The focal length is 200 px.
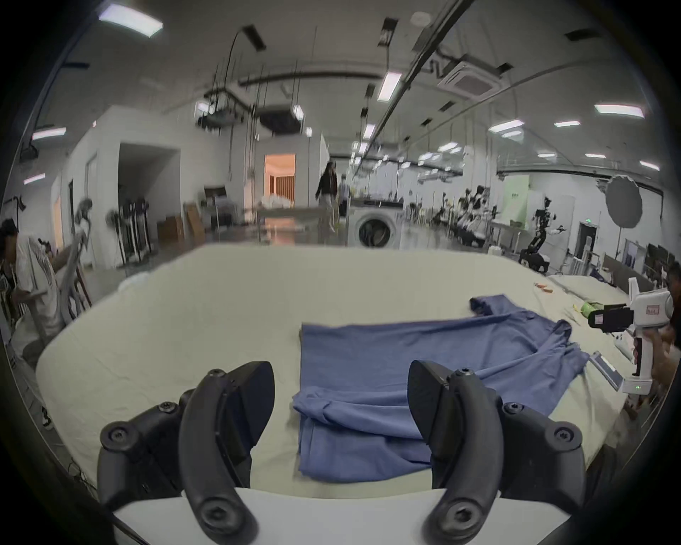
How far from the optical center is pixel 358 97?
20.130ft

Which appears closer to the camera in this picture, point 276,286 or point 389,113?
point 276,286

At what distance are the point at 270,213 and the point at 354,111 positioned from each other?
8.112m

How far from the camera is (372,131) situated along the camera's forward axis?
6.385 metres

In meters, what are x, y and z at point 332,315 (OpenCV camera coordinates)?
(-0.021, 0.099, 0.460)

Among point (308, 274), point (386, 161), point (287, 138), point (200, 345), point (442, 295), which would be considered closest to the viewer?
point (200, 345)

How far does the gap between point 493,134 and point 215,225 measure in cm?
988.0

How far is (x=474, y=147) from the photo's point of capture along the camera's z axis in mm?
5063

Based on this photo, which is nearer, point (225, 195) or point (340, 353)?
point (340, 353)

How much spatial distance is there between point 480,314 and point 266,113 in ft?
20.924

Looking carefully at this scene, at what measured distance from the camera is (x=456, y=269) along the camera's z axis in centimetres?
80.8

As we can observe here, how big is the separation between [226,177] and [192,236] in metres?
2.457

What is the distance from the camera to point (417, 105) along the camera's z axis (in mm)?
6059

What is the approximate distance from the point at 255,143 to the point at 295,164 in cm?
172.0

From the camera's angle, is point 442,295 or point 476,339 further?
point 442,295

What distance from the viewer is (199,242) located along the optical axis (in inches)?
144.36

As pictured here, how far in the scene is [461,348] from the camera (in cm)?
33.3

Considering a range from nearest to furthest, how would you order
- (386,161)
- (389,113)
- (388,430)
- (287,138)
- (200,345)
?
1. (388,430)
2. (200,345)
3. (389,113)
4. (287,138)
5. (386,161)

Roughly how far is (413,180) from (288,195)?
510.4 centimetres

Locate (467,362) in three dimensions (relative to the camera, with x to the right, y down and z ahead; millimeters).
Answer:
(231, 163, 297)

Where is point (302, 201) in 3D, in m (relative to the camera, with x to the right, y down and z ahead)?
(-1.336, -2.464, 6.587)

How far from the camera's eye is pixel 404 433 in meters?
0.194

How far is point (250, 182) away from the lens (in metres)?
6.007
